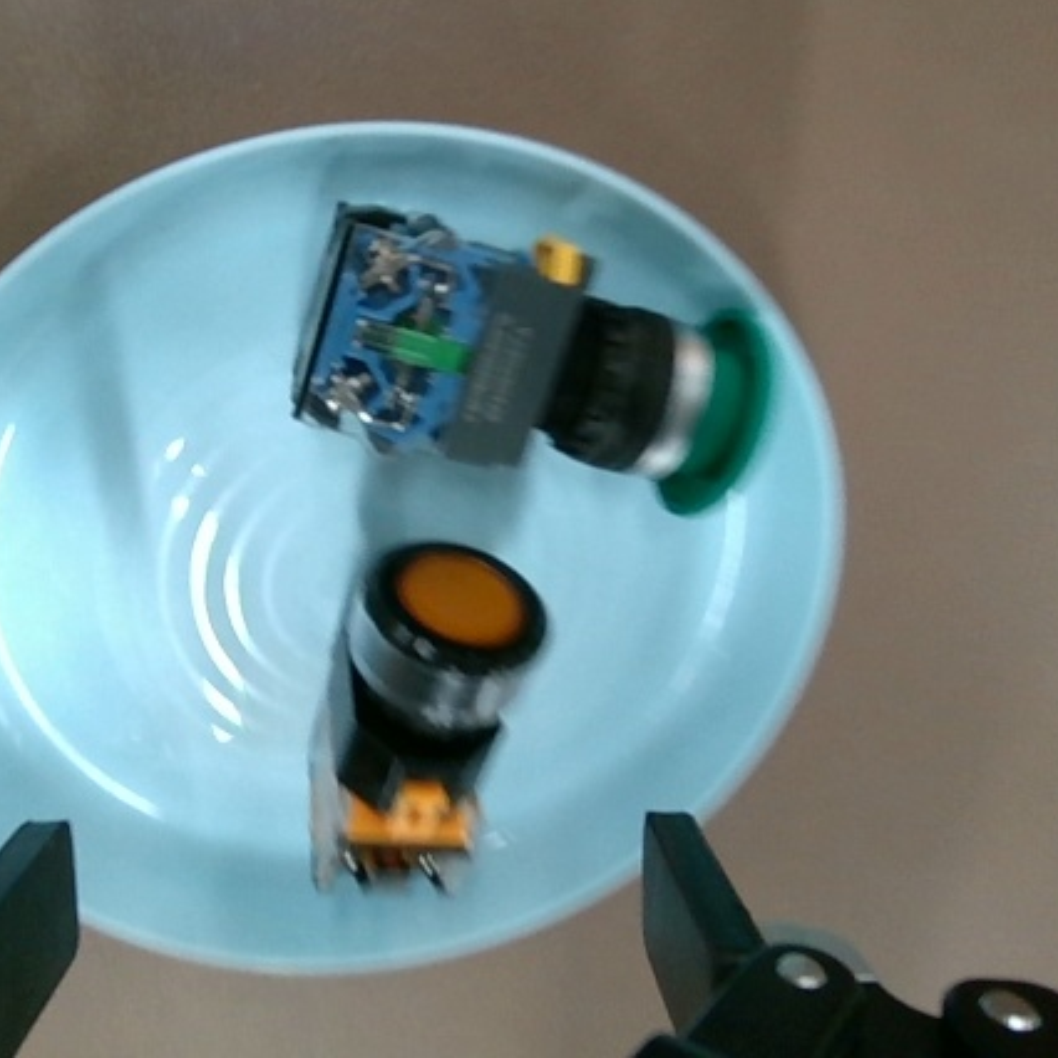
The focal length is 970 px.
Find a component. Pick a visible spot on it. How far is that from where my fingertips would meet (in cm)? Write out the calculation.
Where the fingertips would meet: at (364, 836), depth ≈ 16.4 cm
Component: at (443, 634), depth ≈ 16.8 cm
Forward = object depth − fingertip depth = 16.8 − 16.4 = 0.4 cm
Right of the fingertips ≈ 1.3 cm
Down from the fingertips ≈ -3.4 cm
Straight-line distance = √(forward² + right² + down²) = √(0.4² + 1.3² + (-3.4)²) = 3.7 cm
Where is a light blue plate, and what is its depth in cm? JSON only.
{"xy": [110, 550], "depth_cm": 18.8}
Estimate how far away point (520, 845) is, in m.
0.23
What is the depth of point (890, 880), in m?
0.28
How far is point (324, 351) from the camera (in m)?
0.15
